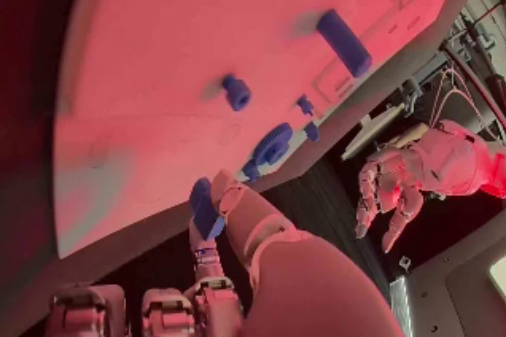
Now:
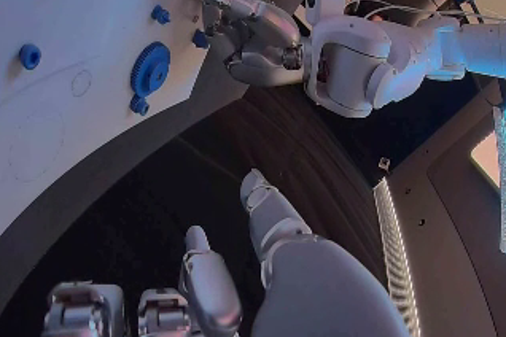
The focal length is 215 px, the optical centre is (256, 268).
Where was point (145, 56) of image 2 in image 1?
[278, 133]
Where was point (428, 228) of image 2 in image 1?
[440, 335]
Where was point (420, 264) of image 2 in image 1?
out of view
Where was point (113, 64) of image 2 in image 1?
[256, 129]
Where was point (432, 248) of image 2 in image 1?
out of view
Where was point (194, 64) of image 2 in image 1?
[293, 146]
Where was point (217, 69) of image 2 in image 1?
[300, 151]
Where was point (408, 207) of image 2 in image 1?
[422, 311]
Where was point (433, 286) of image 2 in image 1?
out of view
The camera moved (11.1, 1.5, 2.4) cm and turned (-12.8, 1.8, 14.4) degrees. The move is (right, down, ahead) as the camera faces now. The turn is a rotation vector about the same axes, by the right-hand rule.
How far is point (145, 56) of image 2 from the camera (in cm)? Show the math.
Match in image 1: (278, 133)
Lens distortion: too large to triangulate
Depth ≈ 18.6 cm
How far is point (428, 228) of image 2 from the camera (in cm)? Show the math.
Match in image 1: (440, 335)
Lens distortion: too large to triangulate
Depth ≈ 157.1 cm
